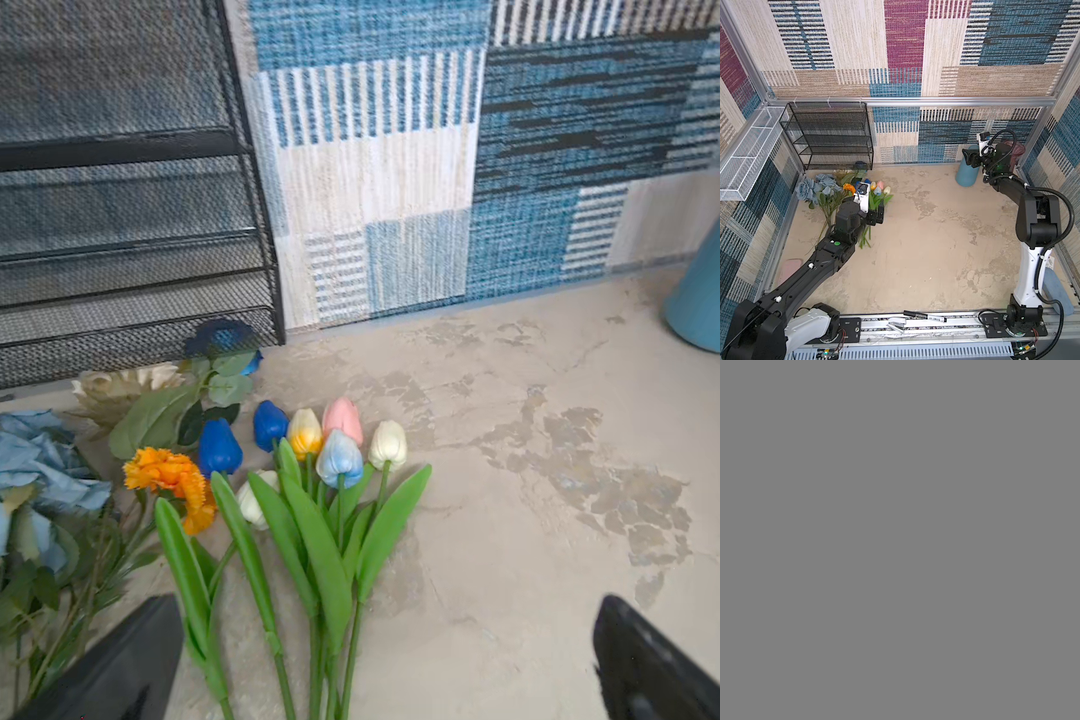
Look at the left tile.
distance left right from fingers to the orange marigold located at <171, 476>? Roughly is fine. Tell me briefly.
Looks like 16 cm to the left.
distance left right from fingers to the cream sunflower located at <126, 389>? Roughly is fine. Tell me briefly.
Looks like 22 cm to the left.
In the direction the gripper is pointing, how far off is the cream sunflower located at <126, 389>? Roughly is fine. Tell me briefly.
The cream sunflower located at <126, 389> is 28 cm ahead.
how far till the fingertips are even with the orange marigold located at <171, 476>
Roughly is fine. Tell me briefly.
That'd be 21 cm.
